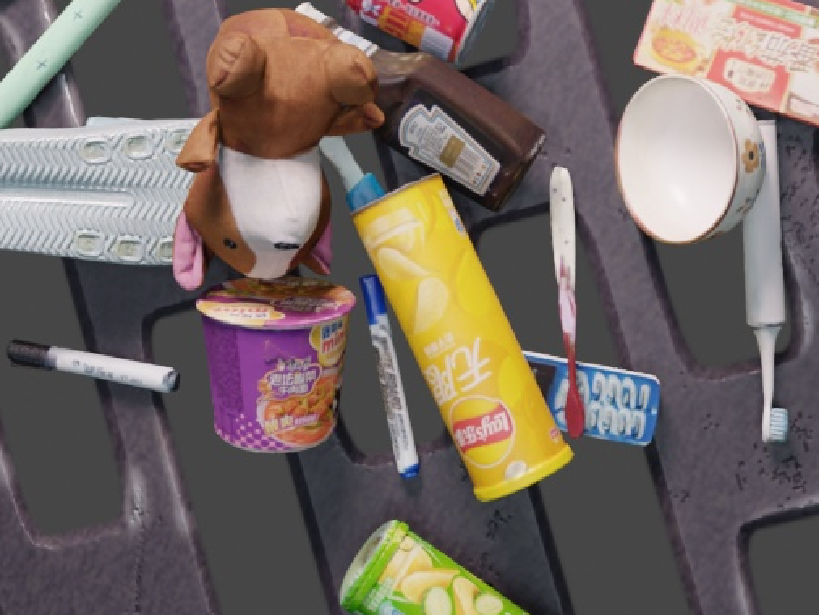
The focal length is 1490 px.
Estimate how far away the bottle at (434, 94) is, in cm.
103.0
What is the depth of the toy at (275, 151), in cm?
98.7
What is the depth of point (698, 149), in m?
0.965
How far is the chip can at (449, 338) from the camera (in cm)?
100.6
